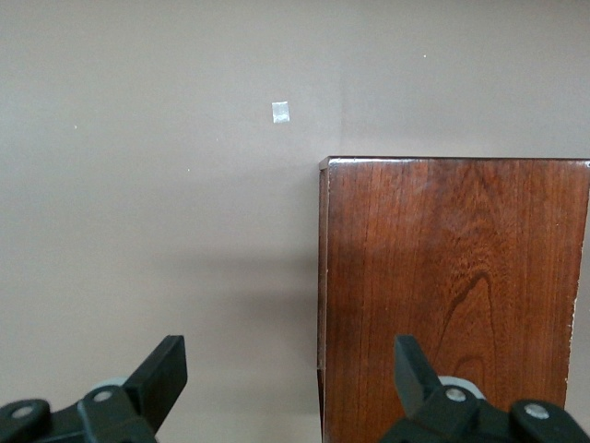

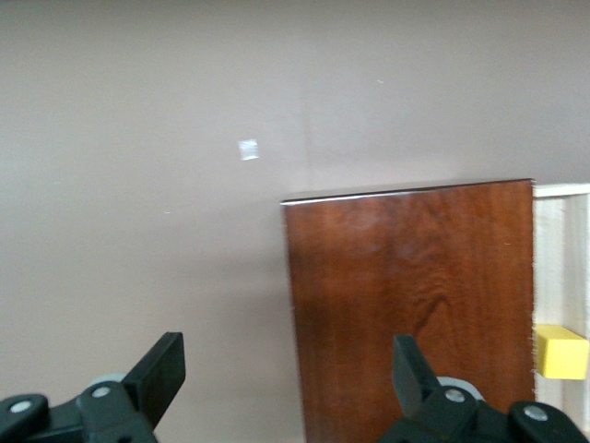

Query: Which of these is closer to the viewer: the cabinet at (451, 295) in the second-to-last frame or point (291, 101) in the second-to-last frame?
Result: cabinet at (451, 295) in the second-to-last frame
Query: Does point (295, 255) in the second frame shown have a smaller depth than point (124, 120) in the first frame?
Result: Yes.
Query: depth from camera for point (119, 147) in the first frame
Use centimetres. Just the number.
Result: 54.7
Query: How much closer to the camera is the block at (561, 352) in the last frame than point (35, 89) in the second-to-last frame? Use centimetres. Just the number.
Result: 11.9
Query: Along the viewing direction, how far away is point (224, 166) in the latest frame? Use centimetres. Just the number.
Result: 56.7
